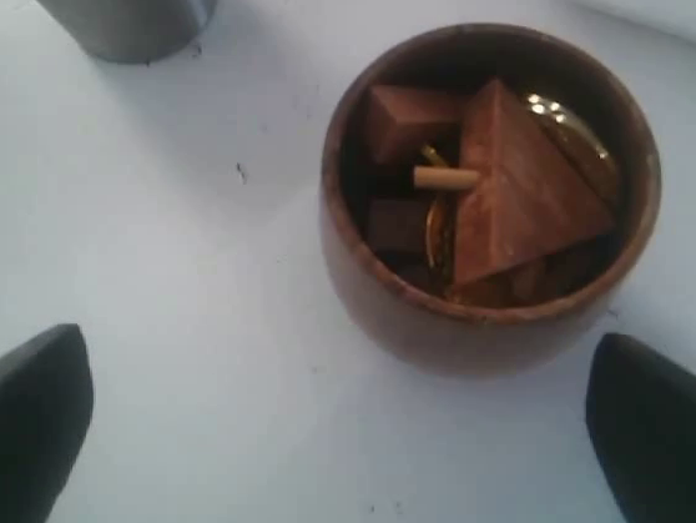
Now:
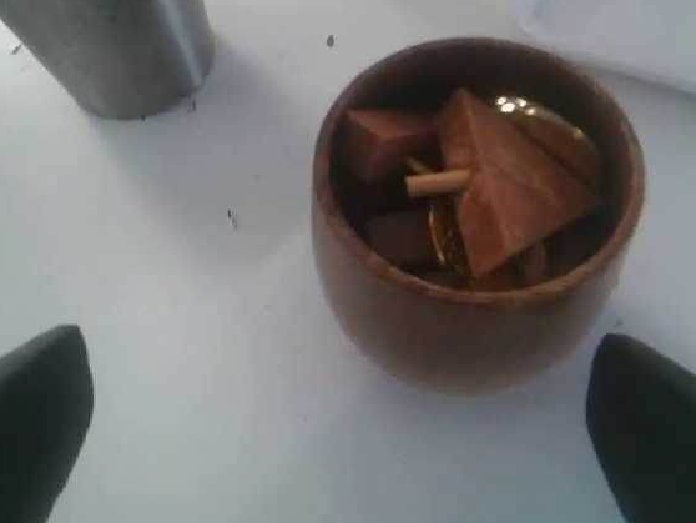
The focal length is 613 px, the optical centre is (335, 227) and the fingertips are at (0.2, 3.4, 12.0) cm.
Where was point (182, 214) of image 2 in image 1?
[191, 166]
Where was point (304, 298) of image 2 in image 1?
[315, 258]
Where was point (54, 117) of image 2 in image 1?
[56, 59]
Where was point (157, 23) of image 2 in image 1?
out of view
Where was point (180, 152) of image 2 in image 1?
[186, 100]
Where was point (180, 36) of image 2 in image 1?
out of view
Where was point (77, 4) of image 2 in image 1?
out of view
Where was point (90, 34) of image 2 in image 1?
out of view
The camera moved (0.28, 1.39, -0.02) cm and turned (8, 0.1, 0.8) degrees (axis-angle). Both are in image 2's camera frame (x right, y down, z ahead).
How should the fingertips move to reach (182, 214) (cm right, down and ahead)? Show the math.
Match in image 1: (191, 166)
Lens distortion: small
Without the rotation = (191, 166) rotated by (-8, -0.1, -0.8) degrees = (190, 254)
Shift in y = 254 − 214 = 40 px
Pixels from centre = 254 − 227 = 27 px
Depth = (focal length × move down − pixels from centre × move ahead) ÷ shift = (613 × 1.39 − 27 × (-0.02)) ÷ 40 = (852.07 − (-0.54)) ÷ 40 = 852.61 ÷ 40 = 21.3 cm
Right of the camera = (x − centre x) × depth ÷ focal length = (182 − 335) × 21.3 ÷ 613 = -5.3 cm
Down from the camera = (y − centre y) × depth ÷ focal length = (214 − 227) × 21.3 ÷ 613 = -0.5 cm
Offset = (right, down, depth) − fingertips = (-5.3, -0.5, 21.3) − (0.2, 3.4, 12.0) = (-5.5, -3.9, 9.3) cm
If I closed now, would that point be between the fingertips? no
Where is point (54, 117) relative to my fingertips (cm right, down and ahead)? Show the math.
Match in image 1: (56, 59)
Lens distortion: small
Without the rotation = (56, 59) rotated by (-8, -0.1, -0.8) degrees = (61, 152)
Shift in y = 152 − 117 = 35 px
Pixels from centre = 152 − 227 = -75 px
Depth = (focal length × move down − pixels from centre × move ahead) ÷ shift = (613 × 1.39 − (-75) × (-0.02)) ÷ 35 = (852.07 − 1.5) ÷ 35 = 850.57 ÷ 35 = 24.3 cm
Right of the camera ≈ -11.0 cm
Down from the camera ≈ -4.3 cm
Offset = (right, down, depth) − fingertips = (-11.0, -4.3, 24.3) − (0.2, 3.4, 12.0) = (-11.2, -7.7, 12.3) cm
If I closed now, would that point be between the fingertips? no
